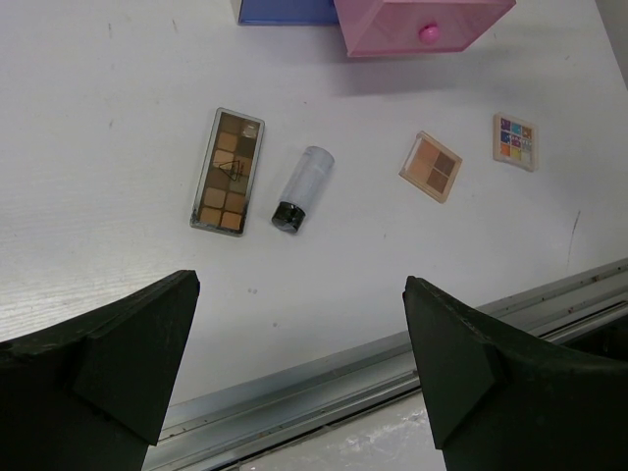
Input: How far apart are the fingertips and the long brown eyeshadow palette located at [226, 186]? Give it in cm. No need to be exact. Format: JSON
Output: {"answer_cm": 26}
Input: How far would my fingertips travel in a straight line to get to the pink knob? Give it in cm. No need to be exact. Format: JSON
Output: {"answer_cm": 32}
